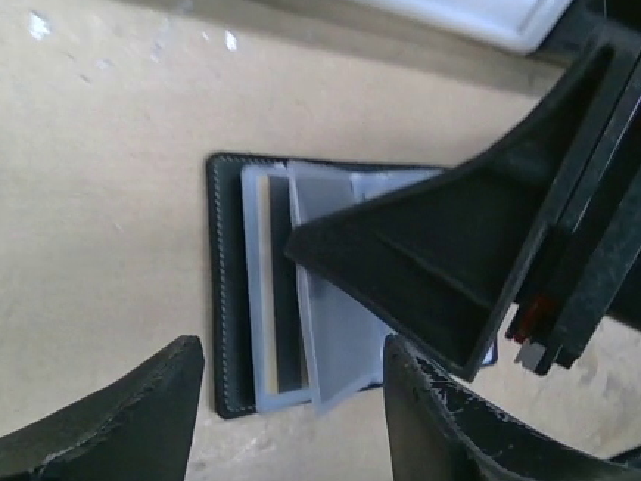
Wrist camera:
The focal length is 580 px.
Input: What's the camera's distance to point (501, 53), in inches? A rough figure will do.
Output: That's 13 inches.
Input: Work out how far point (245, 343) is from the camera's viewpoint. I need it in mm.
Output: Its depth is about 226 millimetres.
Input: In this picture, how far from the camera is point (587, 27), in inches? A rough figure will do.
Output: Approximately 12 inches.
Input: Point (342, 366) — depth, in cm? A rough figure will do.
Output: I'd estimate 24 centimetres.
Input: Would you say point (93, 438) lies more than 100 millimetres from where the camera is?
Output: No
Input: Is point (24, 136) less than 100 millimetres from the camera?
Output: No
